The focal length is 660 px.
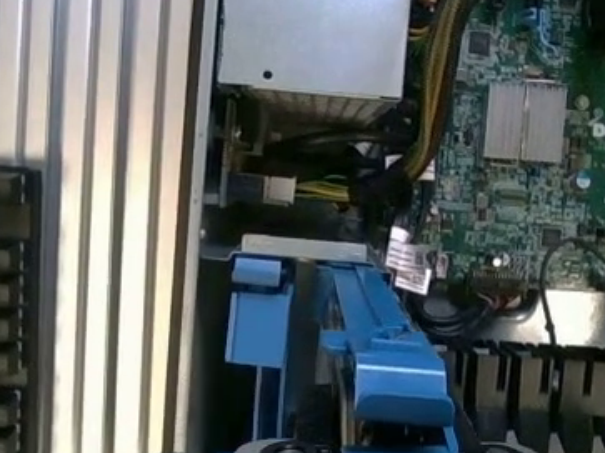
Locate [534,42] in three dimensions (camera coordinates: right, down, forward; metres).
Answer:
(0.131, -0.104, 0.362)

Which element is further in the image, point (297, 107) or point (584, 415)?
point (584, 415)

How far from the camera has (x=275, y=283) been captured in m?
0.233

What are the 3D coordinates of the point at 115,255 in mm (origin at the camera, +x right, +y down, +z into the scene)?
(-112, 17, 400)

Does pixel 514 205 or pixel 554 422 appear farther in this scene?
pixel 514 205

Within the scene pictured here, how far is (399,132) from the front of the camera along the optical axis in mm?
297

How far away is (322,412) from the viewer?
0.444ft

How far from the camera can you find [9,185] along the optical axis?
0.363 m

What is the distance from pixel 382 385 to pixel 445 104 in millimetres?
198

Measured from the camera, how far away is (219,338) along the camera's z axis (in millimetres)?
264

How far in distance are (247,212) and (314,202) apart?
3.8cm

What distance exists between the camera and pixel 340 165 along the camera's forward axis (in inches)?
13.09

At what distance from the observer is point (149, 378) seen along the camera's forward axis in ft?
1.330

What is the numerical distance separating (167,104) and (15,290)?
13.6 cm

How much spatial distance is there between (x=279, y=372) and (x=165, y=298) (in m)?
0.144

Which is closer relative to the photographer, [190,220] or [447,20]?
[190,220]

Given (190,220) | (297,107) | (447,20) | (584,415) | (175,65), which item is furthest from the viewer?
(175,65)

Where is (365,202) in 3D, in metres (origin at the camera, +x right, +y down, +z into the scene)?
(0.030, -0.011, 0.306)

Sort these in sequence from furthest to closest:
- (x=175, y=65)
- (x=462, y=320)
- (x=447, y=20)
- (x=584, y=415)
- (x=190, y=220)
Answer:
1. (x=175, y=65)
2. (x=462, y=320)
3. (x=584, y=415)
4. (x=447, y=20)
5. (x=190, y=220)

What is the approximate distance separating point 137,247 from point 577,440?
26.2 centimetres

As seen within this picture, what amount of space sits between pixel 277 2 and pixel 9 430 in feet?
0.966

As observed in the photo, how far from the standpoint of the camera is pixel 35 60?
1.279 feet

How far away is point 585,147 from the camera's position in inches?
14.46
